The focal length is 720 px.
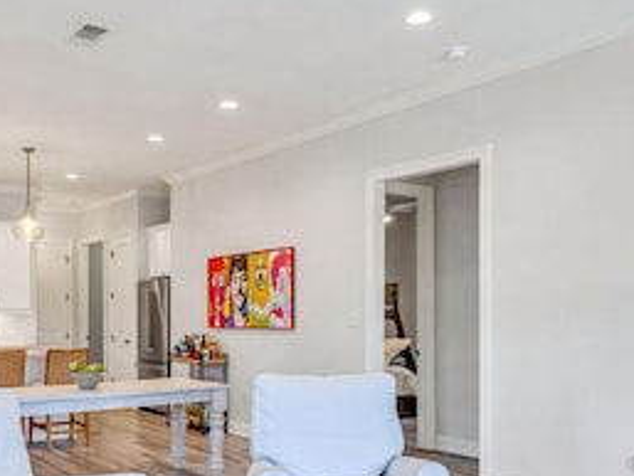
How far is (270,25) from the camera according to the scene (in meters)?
4.14

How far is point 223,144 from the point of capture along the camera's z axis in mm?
6773

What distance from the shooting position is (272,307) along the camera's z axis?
655 cm

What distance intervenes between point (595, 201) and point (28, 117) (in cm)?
416

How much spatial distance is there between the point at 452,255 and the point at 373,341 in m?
1.39

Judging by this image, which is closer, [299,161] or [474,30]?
[474,30]

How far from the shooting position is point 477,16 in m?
4.16

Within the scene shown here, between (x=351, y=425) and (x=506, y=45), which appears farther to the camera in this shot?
(x=506, y=45)

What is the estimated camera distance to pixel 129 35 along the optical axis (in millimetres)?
4151

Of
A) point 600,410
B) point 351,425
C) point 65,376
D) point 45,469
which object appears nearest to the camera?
point 351,425

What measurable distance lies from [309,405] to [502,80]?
2647 mm

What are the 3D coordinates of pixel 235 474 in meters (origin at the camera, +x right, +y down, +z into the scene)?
(-0.61, 1.74, 5.10)

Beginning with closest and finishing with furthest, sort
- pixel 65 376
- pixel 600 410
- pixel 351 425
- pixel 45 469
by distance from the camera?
pixel 351 425 < pixel 600 410 < pixel 45 469 < pixel 65 376

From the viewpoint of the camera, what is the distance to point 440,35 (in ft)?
14.5

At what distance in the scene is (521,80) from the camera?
4.83 meters

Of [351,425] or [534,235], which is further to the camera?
[534,235]

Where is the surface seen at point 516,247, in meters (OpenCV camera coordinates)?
(1.24, 0.08, 4.78)

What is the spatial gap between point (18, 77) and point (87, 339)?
5.62m

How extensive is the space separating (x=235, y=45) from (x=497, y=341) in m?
2.50

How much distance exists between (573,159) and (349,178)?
6.29ft

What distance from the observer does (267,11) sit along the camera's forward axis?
3.94 meters

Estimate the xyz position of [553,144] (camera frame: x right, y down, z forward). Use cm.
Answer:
(140, -54, 464)

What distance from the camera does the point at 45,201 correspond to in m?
9.38
